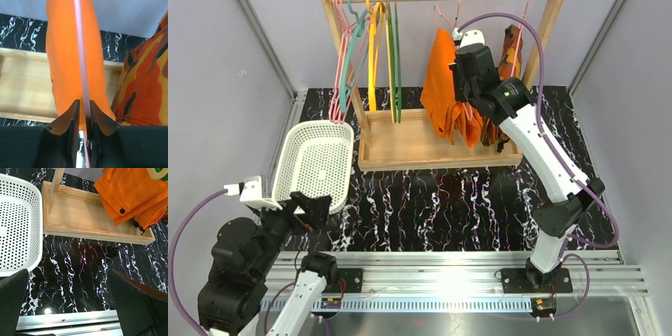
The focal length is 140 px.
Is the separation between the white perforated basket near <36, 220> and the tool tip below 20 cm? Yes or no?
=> no
